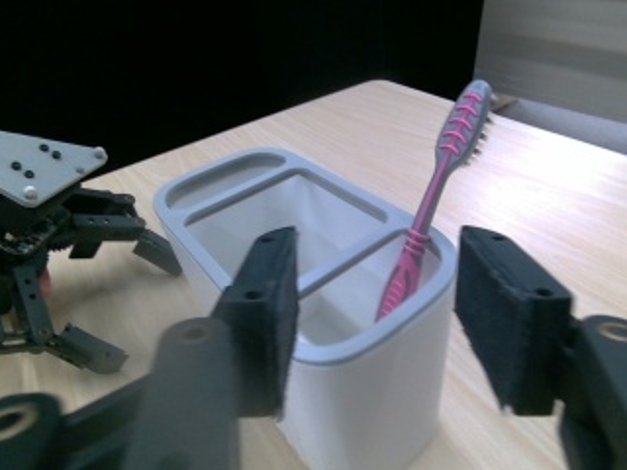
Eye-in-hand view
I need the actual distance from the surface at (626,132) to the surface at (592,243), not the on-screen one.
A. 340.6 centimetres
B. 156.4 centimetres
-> B.
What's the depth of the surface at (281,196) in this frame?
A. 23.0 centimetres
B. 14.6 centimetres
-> A.
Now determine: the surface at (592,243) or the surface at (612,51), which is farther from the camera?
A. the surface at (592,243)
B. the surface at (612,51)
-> B.
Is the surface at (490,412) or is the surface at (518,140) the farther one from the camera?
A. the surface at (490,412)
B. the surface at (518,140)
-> B.
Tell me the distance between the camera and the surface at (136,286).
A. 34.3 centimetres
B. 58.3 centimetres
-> A.
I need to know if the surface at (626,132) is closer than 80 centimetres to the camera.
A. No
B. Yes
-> A.
